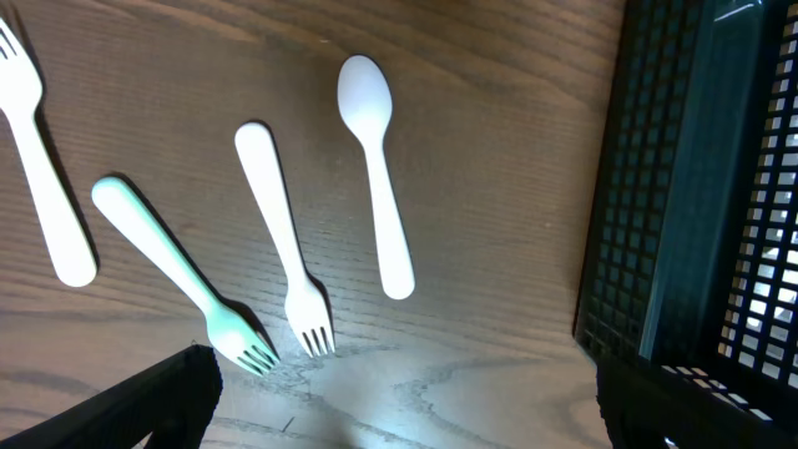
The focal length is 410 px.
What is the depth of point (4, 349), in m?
0.256
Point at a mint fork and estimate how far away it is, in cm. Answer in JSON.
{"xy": [175, 275], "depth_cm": 26.0}
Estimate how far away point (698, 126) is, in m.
0.285
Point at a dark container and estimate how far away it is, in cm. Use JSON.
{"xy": [698, 187], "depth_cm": 29.0}
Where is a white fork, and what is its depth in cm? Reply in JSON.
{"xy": [286, 237], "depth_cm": 26.7}
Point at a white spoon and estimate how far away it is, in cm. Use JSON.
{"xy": [378, 187], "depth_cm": 27.0}
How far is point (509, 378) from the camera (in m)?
0.299
